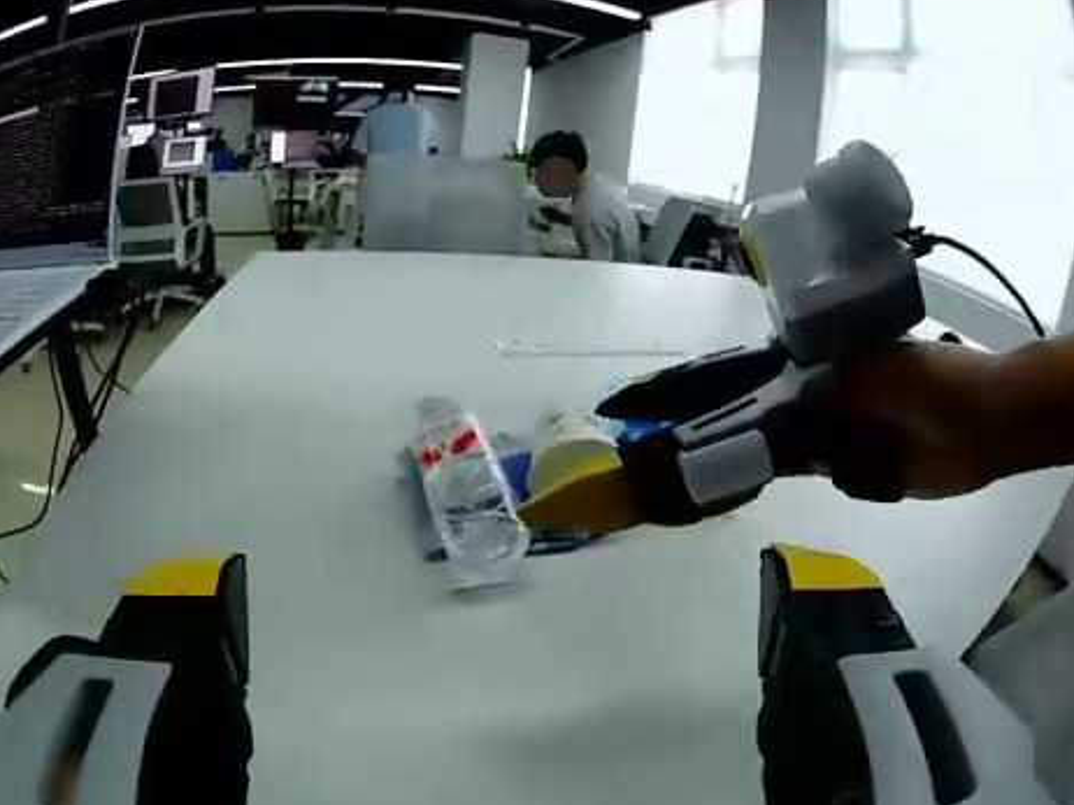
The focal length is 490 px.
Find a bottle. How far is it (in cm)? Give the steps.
Location: (470, 499)
Edges: (427, 503), (503, 474)
Span in the image = √((503 - 427)² + (503 - 474)²) = 81 px
Actual span ≈ 5.4 cm
Depth = focal length · actual span / span in the image = 490 · 5.4 / 81 = 32.7 cm
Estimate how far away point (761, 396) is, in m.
0.163
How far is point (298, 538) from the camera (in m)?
0.305
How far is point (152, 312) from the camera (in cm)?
247.6
